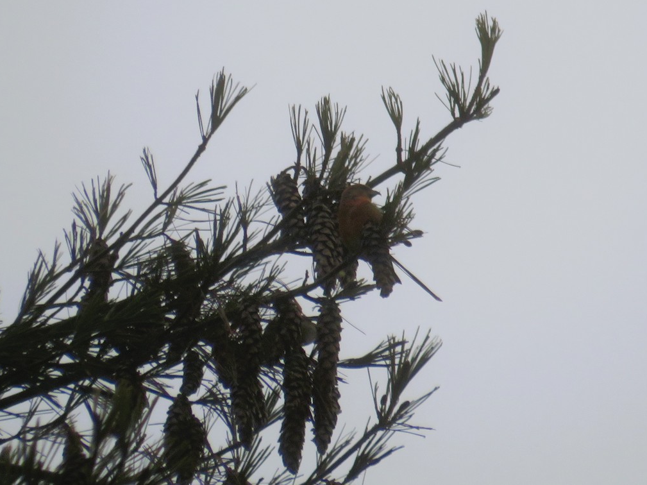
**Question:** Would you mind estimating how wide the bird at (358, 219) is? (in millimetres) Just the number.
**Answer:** 45

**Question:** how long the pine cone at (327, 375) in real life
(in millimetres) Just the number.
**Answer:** 143

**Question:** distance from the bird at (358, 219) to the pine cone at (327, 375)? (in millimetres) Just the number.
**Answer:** 154

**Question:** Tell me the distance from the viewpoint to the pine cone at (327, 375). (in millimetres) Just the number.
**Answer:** 1026

